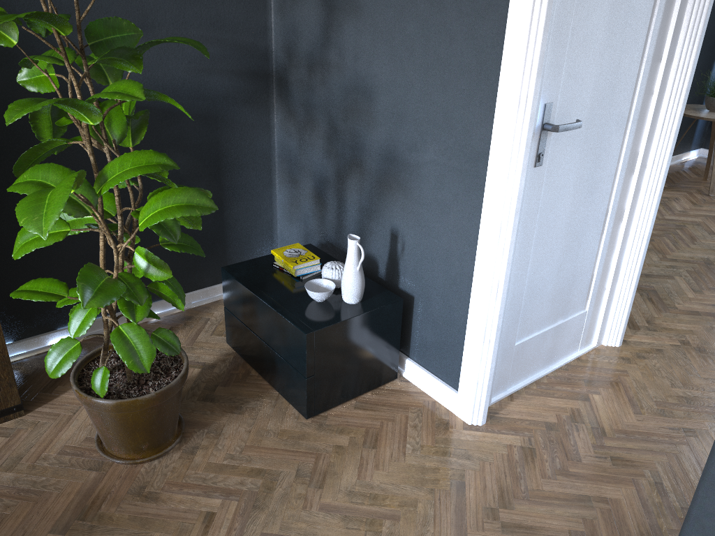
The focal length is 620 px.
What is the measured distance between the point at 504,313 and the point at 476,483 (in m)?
0.61

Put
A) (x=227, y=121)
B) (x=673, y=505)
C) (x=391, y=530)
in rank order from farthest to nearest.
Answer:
(x=227, y=121) → (x=673, y=505) → (x=391, y=530)

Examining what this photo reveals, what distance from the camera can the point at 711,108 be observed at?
491 cm

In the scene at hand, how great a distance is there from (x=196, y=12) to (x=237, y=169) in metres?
0.71

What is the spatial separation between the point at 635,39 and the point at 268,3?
153 cm

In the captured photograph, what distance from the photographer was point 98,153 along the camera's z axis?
254 centimetres

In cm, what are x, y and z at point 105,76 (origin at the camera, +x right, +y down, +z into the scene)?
(-84, -68, 207)

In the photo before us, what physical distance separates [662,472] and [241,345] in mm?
1687

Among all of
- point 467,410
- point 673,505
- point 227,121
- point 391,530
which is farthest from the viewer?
point 227,121

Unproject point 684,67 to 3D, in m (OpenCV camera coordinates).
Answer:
(1.23, -0.79, 2.33)

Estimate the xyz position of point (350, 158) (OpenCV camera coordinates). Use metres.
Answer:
(-0.03, -0.50, 2.59)

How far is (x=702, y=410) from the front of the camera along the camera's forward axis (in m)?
2.49

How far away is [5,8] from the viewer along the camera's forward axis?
7.08ft

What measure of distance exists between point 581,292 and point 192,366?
1.68 metres

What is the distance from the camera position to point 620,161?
2.42 meters

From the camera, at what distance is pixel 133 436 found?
2.05 m

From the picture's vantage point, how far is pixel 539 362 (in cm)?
262

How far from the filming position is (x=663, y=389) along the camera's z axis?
260 cm

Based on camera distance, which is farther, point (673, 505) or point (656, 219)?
point (656, 219)

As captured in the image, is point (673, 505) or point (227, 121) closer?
point (673, 505)

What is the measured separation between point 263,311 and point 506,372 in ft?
3.26

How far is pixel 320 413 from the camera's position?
2.39 meters
